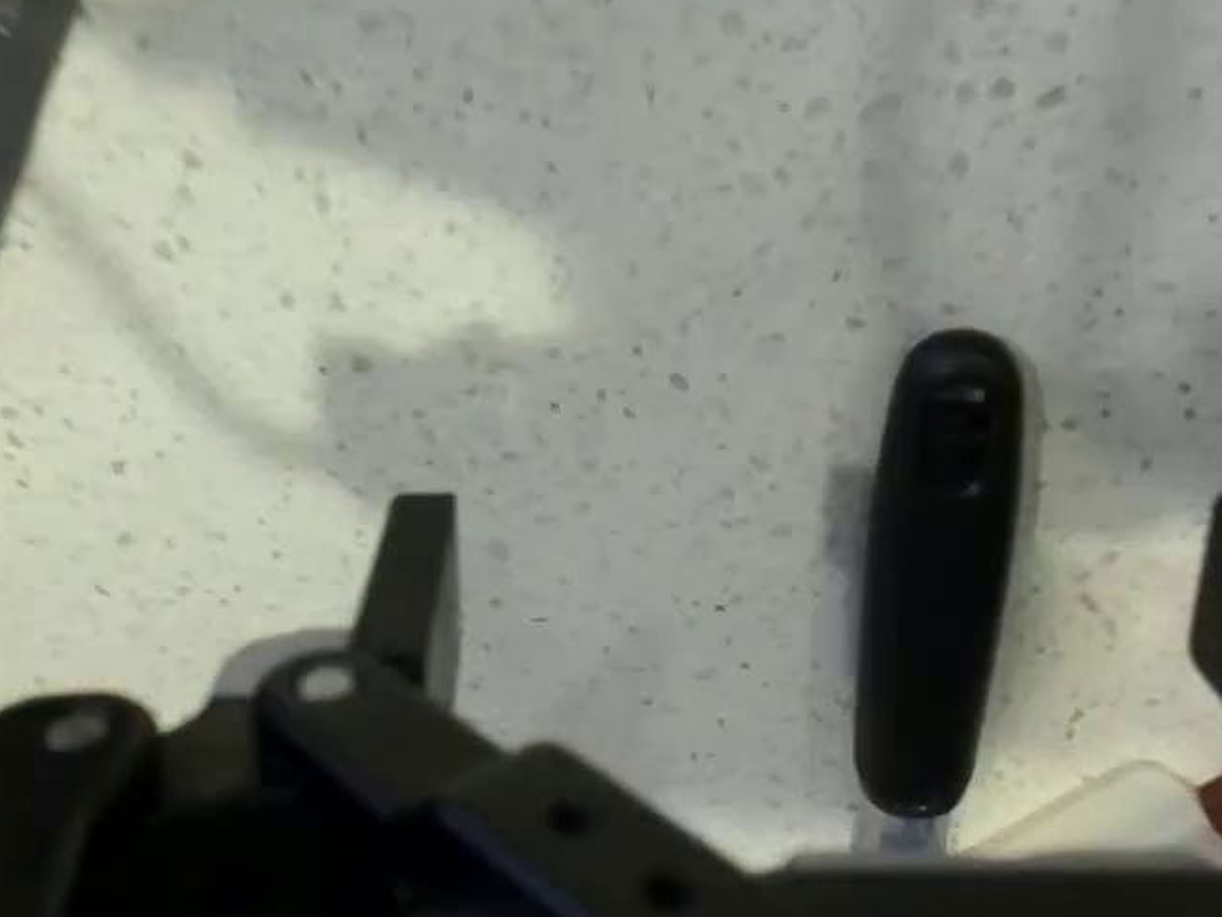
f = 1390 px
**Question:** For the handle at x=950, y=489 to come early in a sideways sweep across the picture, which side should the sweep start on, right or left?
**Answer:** Right.

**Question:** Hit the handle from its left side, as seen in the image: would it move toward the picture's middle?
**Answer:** No.

